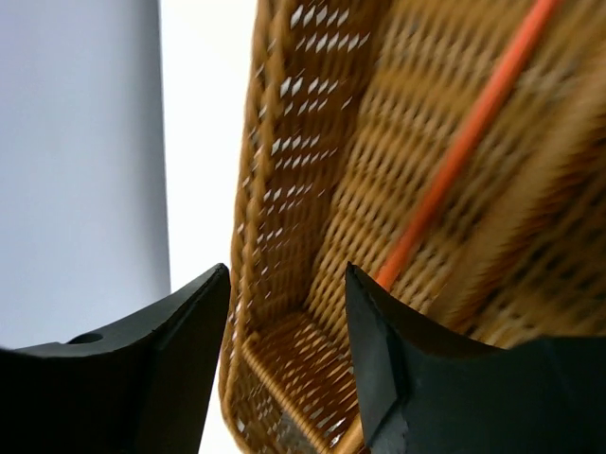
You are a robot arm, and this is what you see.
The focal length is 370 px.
The red chopstick seen at (x=464, y=142) has a depth from the camera of 0.14 meters.
The wicker tray seen at (x=276, y=142) lies at roughly 0.16 meters from the camera.
The distance between the lens and pixel (x=526, y=208) is 0.11 meters.
The camera sees pixel (x=262, y=431) at a depth of 0.31 meters.
The distance of the wicker tray seen at (x=276, y=142) from the red chopstick seen at (x=464, y=142) is about 0.08 meters.
In camera coordinates, pixel (x=47, y=122) has a depth of 0.31 meters.
Of the two, pixel (x=283, y=421) and pixel (x=390, y=431), the farther is pixel (x=283, y=421).
The depth at pixel (x=321, y=46) is 0.14 meters.
